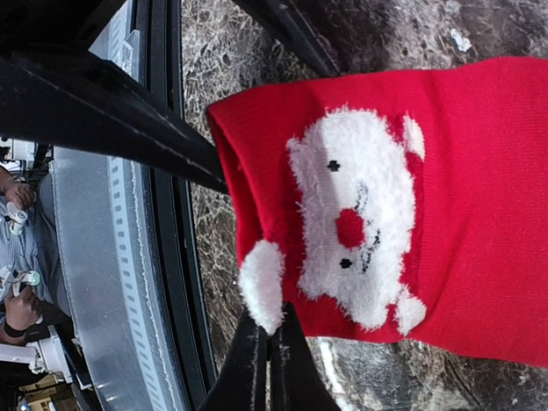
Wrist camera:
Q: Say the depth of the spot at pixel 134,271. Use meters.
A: Somewhere near 0.212 meters.
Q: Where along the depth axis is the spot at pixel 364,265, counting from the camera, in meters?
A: Around 0.083 meters.
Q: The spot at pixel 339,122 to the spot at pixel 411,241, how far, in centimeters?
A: About 3.8 centimeters apart.
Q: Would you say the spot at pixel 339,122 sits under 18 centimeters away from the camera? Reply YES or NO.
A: YES
